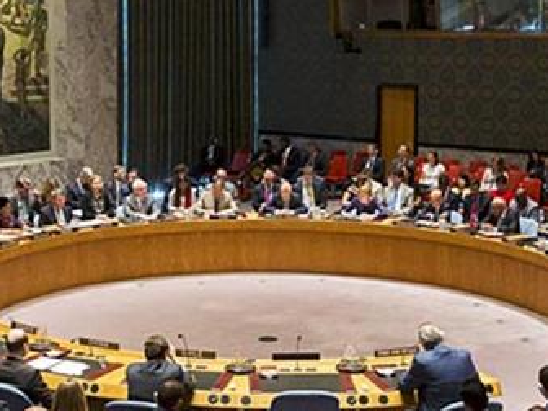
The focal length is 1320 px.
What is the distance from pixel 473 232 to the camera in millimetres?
16152

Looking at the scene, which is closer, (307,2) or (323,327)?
(323,327)

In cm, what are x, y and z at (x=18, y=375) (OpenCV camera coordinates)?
(-173, 116, 892)

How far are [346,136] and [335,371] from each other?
16692 millimetres

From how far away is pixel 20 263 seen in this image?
1520 centimetres

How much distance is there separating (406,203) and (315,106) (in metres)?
8.79

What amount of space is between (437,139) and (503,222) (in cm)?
875

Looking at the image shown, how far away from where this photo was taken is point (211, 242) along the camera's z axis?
17.3 metres

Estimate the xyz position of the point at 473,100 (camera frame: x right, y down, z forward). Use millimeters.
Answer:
(3631, -1914, 24186)

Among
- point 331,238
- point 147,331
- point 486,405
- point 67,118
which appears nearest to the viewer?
point 486,405

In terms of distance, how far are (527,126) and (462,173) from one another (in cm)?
399

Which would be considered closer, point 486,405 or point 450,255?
point 486,405

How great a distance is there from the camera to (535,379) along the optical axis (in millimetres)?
12173

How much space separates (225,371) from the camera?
32.0 feet

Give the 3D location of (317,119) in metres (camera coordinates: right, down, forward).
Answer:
(0.87, -1.72, 26.66)

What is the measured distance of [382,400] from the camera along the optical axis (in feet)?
30.0

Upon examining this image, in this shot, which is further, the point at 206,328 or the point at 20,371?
the point at 206,328

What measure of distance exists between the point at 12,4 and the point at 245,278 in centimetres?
632

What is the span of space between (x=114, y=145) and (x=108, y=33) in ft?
6.30

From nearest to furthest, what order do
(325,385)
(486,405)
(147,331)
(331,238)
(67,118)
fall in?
(486,405) < (325,385) < (147,331) < (331,238) < (67,118)

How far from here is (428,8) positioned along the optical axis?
80.8 ft

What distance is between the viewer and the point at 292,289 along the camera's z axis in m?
16.5

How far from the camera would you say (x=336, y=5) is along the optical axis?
25.9 meters
